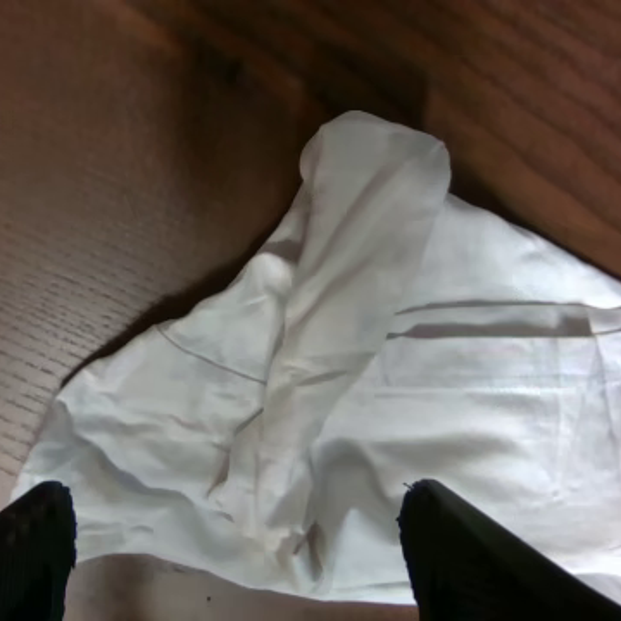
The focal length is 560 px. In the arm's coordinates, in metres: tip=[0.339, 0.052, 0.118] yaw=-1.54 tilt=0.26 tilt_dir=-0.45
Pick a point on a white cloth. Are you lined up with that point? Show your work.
White cloth: pixel (414, 351)
Where the gripper would land: (201, 335)
Gap right in the image ≈ 0.081 m
Gap up in the image ≈ -0.008 m
Image right, in the arm's axes = (cos(yaw), sin(yaw)) = (cos(-1.54), sin(-1.54)) = (0.031, -1.000)
Image up, in the arm's axes = (-sin(yaw), cos(yaw)) = (1.000, 0.031)
Move = gap right * image right + gap up * image up = 0.081 * (0.031, -1.000) + (-0.008) * (1.000, 0.031) = (-0.005, -0.081) m
Target = tip + move = (0.339, 0.052) + (-0.005, -0.081) = (0.334, -0.029) m
Distance to move = sqrt((-0.005)^2 + (-0.081)^2) = 0.081 m
Lined up (within 0.02 m)? 0.081 >= 0.02, so no
